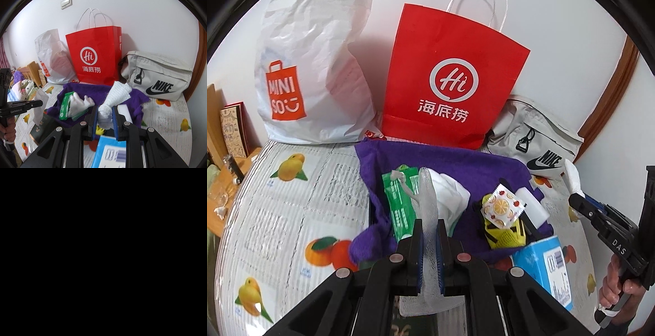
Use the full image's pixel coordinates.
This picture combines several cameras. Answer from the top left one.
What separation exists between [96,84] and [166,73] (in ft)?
1.067

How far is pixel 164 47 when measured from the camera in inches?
10.80

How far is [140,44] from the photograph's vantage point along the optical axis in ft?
1.039

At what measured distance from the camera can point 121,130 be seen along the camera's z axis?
0.067m

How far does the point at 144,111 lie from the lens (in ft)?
0.885

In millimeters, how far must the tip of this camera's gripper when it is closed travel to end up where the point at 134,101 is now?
189

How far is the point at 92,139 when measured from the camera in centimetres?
6.2

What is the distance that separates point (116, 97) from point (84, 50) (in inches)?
10.48

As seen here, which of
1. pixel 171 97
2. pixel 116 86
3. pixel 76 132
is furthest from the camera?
pixel 171 97

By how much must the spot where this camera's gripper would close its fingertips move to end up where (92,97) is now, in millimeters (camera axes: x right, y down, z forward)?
(-56, 6, 213)

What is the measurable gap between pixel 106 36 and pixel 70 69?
27.6 centimetres

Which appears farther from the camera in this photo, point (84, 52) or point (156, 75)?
point (84, 52)

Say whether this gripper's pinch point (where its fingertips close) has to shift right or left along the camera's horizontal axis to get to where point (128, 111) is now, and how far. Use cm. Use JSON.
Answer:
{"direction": "right", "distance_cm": 6.6}

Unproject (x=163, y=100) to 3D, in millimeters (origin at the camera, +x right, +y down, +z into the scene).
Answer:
(265, 59, 292)

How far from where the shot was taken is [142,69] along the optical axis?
0.891 ft

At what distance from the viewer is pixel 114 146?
0.475ft

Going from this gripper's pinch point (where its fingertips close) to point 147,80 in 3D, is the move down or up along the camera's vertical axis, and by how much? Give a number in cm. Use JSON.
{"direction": "up", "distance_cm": 6.5}

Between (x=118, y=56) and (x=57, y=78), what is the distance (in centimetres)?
34.7

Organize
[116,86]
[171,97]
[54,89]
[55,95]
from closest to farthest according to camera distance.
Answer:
1. [116,86]
2. [171,97]
3. [55,95]
4. [54,89]

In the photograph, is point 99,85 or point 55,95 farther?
point 55,95

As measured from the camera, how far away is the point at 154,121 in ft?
0.765

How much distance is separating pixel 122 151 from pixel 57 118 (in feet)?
0.874

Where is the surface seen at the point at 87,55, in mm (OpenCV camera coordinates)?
(-77, -136, 314)

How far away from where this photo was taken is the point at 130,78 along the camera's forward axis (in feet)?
1.051

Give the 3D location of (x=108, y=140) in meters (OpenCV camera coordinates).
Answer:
(0.008, 0.124, 0.159)

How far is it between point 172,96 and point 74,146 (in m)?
0.382

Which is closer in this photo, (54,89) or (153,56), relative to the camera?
(153,56)
